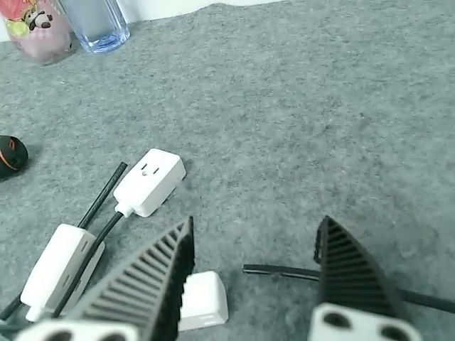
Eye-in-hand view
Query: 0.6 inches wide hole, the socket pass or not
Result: nope
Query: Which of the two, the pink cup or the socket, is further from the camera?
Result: the pink cup
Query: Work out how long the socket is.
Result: approximately 2 inches
